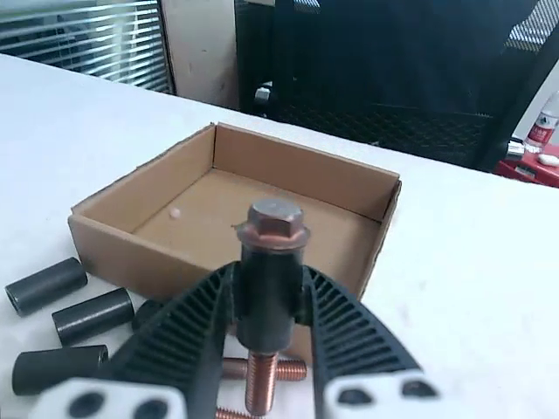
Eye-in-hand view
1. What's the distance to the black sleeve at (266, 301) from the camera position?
121 mm
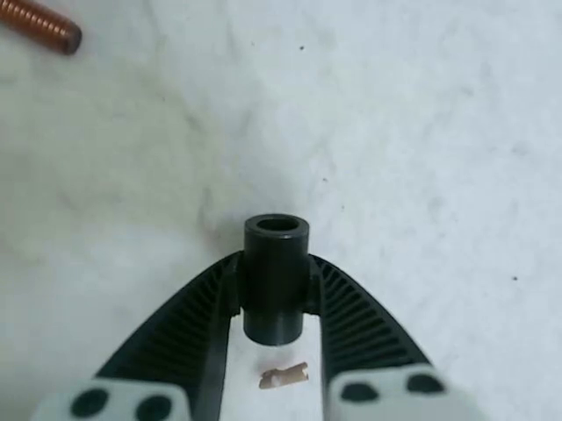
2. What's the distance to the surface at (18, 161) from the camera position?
130 mm
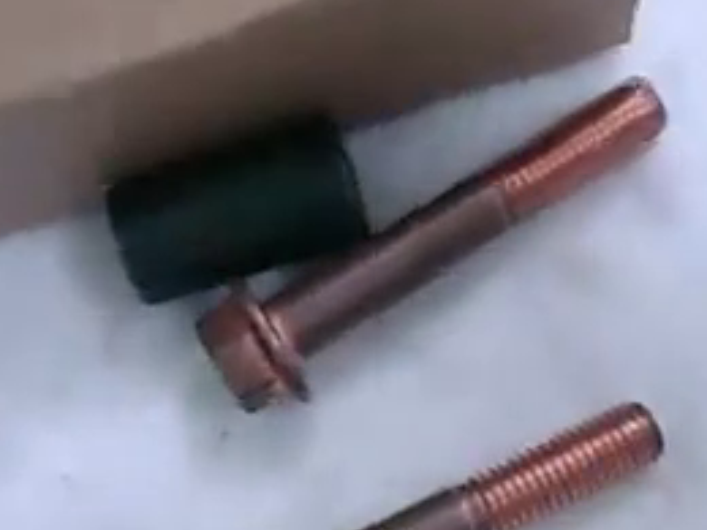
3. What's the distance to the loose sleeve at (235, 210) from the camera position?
212 mm
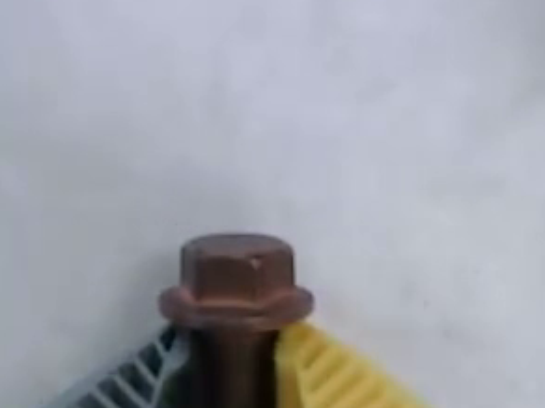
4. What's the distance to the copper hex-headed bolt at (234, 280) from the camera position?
122 mm
